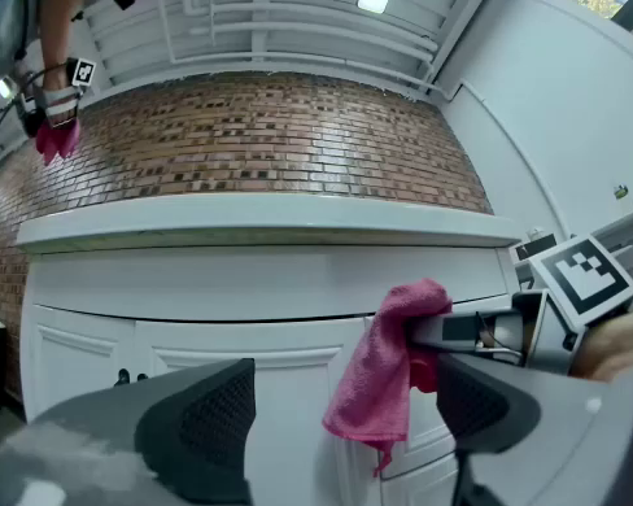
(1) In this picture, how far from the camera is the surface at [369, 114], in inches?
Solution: 44.7 in
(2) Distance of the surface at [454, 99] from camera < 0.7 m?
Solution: No
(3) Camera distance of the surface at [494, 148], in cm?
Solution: 94.0 cm
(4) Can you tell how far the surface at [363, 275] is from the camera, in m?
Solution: 0.242 m
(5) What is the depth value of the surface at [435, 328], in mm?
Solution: 149 mm
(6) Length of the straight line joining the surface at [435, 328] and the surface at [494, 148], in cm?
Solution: 158.7 cm
